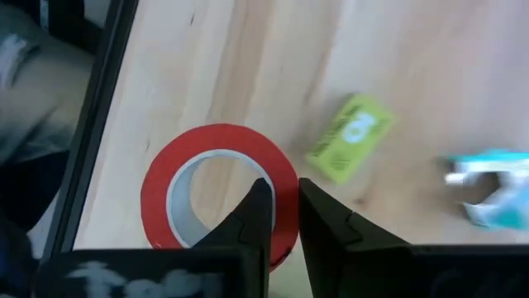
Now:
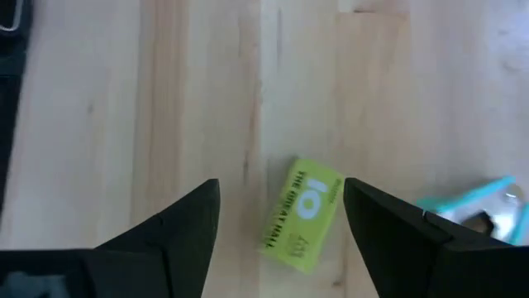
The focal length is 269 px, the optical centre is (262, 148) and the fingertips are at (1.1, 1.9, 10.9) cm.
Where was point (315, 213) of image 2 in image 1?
[359, 139]
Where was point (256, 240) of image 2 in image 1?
[305, 151]
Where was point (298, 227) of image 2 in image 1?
[342, 147]
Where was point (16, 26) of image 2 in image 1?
out of view
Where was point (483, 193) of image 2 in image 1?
[502, 158]
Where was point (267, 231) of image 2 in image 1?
[316, 145]
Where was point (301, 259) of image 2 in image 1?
[338, 171]
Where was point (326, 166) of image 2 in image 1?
[378, 105]
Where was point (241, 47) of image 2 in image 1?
out of view
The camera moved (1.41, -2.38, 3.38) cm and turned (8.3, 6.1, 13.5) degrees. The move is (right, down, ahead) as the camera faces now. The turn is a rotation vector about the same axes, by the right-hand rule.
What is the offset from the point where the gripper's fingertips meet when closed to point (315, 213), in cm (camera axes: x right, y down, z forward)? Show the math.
In image 1: (359, 139)
Lens distortion: small
Without the rotation = (359, 139) rotated by (-8.3, -6.1, -13.5) degrees = (328, 159)
Disparity in y = 159 - 213 = -54 px
Pixels from centre = 159 - 148 = 11 px
Depth = (focal length · move down - pixels from centre · move ahead) / disparity = (269 · (-2.38) - 11 · 3.38) / (-54) = (-640.22 - 37.18) / (-54) = -677.4 / (-54) = 12.5 cm
Right of the camera = (x - centre x) · depth / focal length = (315 - 262) · 12.5 / 269 = 2.5 cm
Down from the camera = (y - centre y) · depth / focal length = (213 - 148) · 12.5 / 269 = 3.0 cm
From the fingertips = (right, down, depth) - fingertips = (2.5, 3.0, 12.5) - (1.1, 1.9, 10.9) = (1.4, 1.1, 1.6) cm
Is that point where the fingertips would close? maybe
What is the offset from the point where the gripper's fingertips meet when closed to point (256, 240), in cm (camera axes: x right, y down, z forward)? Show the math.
In image 1: (305, 151)
Lens distortion: small
Without the rotation = (305, 151) rotated by (-8.3, -6.1, -13.5) degrees = (281, 183)
Disparity in y = 183 - 240 = -57 px
Pixels from centre = 183 - 148 = 35 px
Depth = (focal length · move down - pixels from centre · move ahead) / disparity = (269 · (-2.38) - 35 · 3.38) / (-57) = (-640.22 - 118.3) / (-57) = -758.52 / (-57) = 13.3 cm
Right of the camera = (x - centre x) · depth / focal length = (256 - 262) · 13.3 / 269 = -0.3 cm
Down from the camera = (y - centre y) · depth / focal length = (240 - 148) · 13.3 / 269 = 4.5 cm
From the fingertips = (right, down, depth) - fingertips = (-0.3, 4.5, 13.3) - (1.1, 1.9, 10.9) = (-1.4, 2.6, 2.4) cm
Is that point where the fingertips would close? no
